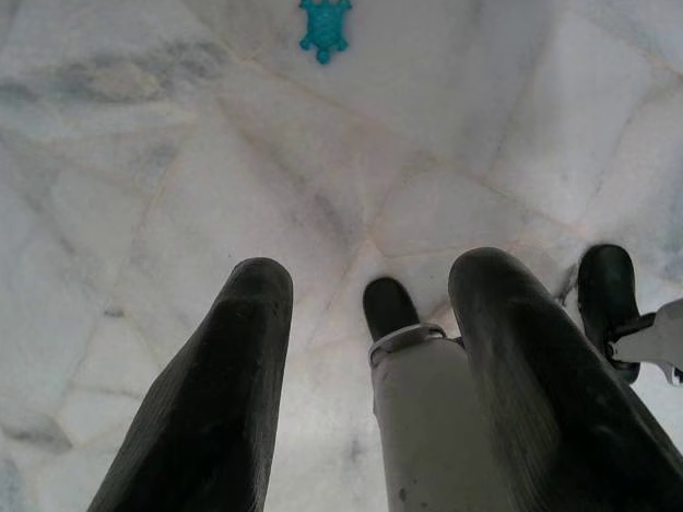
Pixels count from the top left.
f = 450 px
The distance from the camera to point (13,368) comes out to 71cm.
The estimated distance from point (490,80) to point (564,244) is 25cm.
Between point (137,270) and point (20,42), the distance is 39cm.
